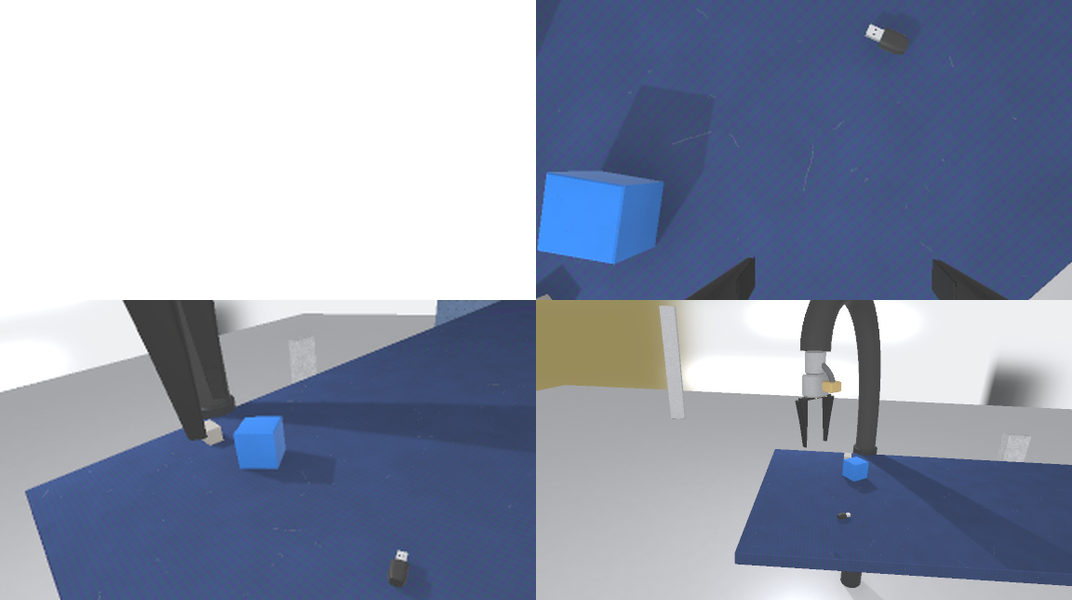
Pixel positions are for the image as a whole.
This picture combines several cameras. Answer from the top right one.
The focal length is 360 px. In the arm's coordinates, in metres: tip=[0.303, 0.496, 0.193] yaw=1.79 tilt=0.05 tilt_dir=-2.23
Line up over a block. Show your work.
Block: pixel (599, 214)
Spot straight below the gripper: (843, 219)
Offset right in the picture ≈ -0.162 m
Offset up in the picture ≈ 0.008 m
Picture right, in the arm's axes = (cos(yaw), sin(yaw)) = (cos(1.79), sin(1.79)) = (-0.217, 0.976)
Picture up, in the arm's axes = (-sin(yaw), cos(yaw)) = (-0.976, -0.217)
Move = offset right × picture right + offset up × picture up = -0.162 × (-0.217, 0.976) + 0.008 × (-0.976, -0.217) = (0.027, -0.160) m
Goal = tip + move = (0.303, 0.496) + (0.027, -0.160) = (0.330, 0.336) m
Length of the move = √(0.027² + (-0.160)²) = 0.162 m
Lined up already (within 0.02 m)? 0.162 ≥ 0.02, so no
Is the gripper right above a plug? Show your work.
Plug: pixel (888, 39)
Spot straight below the gripper: (843, 219)
Offset right in the picture ≈ 0.032 m
Offset up in the picture ≈ 0.137 m
Picture right, in the arm's axes = (cos(yaw), sin(yaw)) = (cos(1.79), sin(1.79)) = (-0.217, 0.976)
Picture up, in the arm's axes = (-sin(yaw), cos(yaw)) = (-0.976, -0.217)
Move = offset right × picture right + offset up × picture up = 0.032 × (-0.217, 0.976) + 0.137 × (-0.976, -0.217) = (-0.141, 0.002) m
Goal = tip + move = (0.303, 0.496) + (-0.141, 0.002) = (0.162, 0.498) m
Length of the move = √((-0.141)² + 0.002²) = 0.141 m
Lined up (within 0.02 m)? 0.141 ≥ 0.02, so no
